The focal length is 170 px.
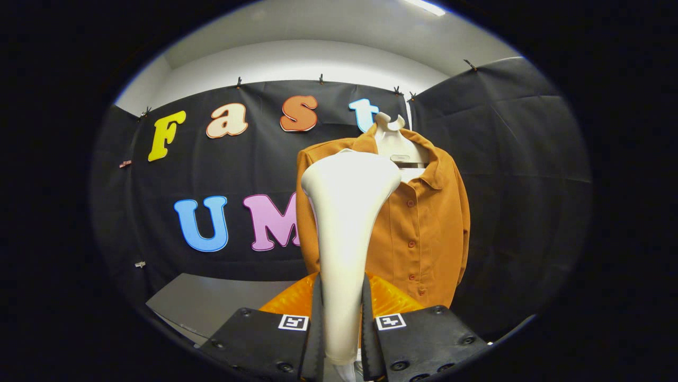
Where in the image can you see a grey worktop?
(212, 302)

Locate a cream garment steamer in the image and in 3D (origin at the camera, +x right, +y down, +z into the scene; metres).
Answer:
(347, 223), at (0.003, 0.020, 0.121)

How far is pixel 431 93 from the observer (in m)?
0.938

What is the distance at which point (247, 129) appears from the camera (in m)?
0.758

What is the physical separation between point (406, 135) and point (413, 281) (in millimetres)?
423

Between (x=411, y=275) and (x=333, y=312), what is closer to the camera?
(x=333, y=312)

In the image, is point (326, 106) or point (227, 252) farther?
point (326, 106)

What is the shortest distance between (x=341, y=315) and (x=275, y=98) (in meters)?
1.105

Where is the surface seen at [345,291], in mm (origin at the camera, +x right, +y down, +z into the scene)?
(1, 75, 106)

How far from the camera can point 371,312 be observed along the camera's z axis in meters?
0.076

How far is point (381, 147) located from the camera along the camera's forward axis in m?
0.370

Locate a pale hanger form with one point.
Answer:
(394, 143)

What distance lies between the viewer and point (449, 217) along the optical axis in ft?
1.265

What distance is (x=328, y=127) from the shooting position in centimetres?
94.2

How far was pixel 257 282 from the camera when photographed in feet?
1.455

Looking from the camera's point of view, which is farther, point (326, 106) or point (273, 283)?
point (326, 106)

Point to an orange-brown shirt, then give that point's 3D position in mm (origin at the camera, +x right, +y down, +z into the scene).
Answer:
(424, 223), at (188, 66, 368)

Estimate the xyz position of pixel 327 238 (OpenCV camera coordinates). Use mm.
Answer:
(-11, 33, 120)

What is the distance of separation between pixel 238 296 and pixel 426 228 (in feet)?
1.808

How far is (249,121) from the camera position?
0.755 m

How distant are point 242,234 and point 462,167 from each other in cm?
126.6
